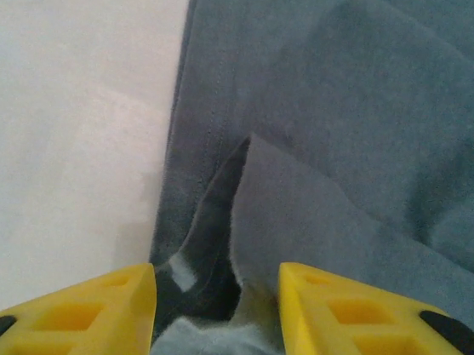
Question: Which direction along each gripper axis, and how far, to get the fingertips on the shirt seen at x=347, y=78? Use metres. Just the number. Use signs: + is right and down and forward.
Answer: 0.061, -0.037, 0.086

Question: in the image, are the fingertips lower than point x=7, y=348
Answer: no

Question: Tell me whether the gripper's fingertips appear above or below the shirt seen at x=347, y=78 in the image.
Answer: below

